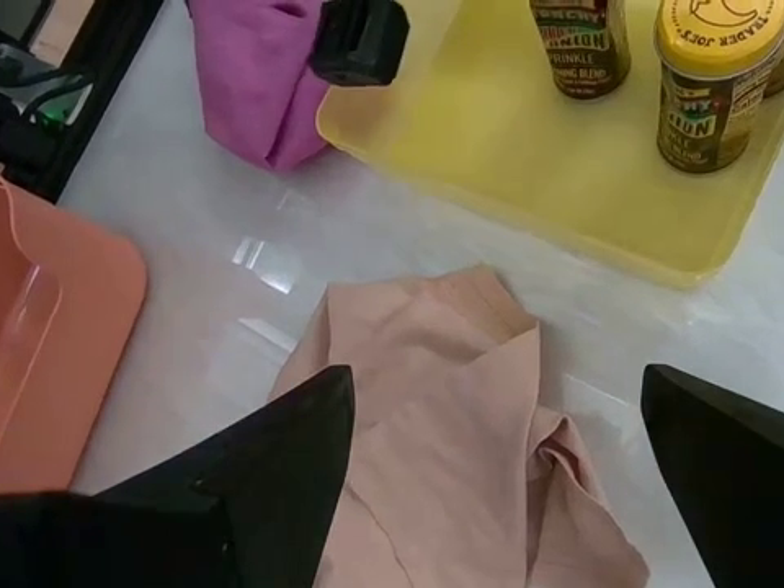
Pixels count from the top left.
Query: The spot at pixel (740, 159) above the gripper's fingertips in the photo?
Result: Yes.
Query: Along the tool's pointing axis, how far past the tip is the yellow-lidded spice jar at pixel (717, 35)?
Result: Counting only the direction the gripper points, the yellow-lidded spice jar at pixel (717, 35) is ahead of the jaw tips by 137 mm.
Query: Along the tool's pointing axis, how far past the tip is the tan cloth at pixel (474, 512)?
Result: Counting only the direction the gripper points, the tan cloth is ahead of the jaw tips by 135 mm.
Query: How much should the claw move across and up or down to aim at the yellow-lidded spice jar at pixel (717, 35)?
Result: The horizontal and vertical correction to target the yellow-lidded spice jar at pixel (717, 35) is 94 mm right and 80 mm up.
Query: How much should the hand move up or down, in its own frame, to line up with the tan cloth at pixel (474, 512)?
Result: For the arm to point straight at the tan cloth at pixel (474, 512), its up/down shift in the gripper's own frame is 157 mm down.
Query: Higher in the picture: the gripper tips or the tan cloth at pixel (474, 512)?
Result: The gripper tips are higher in the picture.
